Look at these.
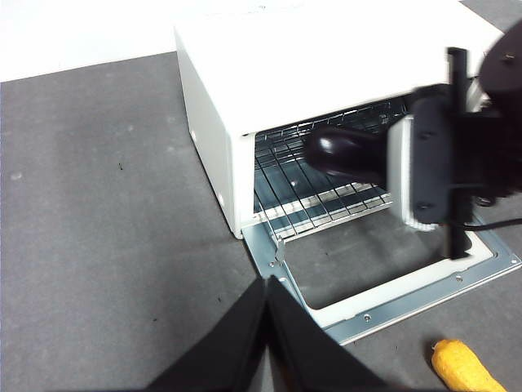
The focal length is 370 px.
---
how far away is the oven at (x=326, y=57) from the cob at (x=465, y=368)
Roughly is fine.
The straight-line distance between the cob at (x=465, y=368) and the oven at (x=326, y=57) is 13 inches.

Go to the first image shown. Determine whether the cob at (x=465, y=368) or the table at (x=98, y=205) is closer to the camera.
Of the cob at (x=465, y=368) and the table at (x=98, y=205), nearest the camera position is the cob.

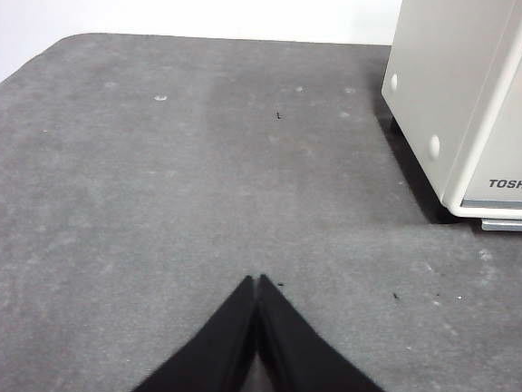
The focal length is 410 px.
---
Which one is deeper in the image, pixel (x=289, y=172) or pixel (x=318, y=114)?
As for pixel (x=318, y=114) and pixel (x=289, y=172), the farther away is pixel (x=318, y=114).

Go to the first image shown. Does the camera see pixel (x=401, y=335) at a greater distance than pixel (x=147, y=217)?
No

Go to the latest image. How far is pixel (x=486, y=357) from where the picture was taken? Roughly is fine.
The scene depth at pixel (x=486, y=357) is 9 inches.

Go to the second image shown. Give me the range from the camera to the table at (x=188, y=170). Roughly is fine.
Measured from the camera, the table at (x=188, y=170) is 15 inches away.

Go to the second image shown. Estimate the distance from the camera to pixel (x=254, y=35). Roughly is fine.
The depth of pixel (x=254, y=35) is 27 inches.

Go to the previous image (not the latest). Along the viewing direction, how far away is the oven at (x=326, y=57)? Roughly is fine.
The oven at (x=326, y=57) is at a depth of 15 inches.

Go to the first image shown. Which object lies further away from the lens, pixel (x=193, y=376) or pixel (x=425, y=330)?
Checking pixel (x=193, y=376) against pixel (x=425, y=330), the farther from the camera turns out to be pixel (x=425, y=330).

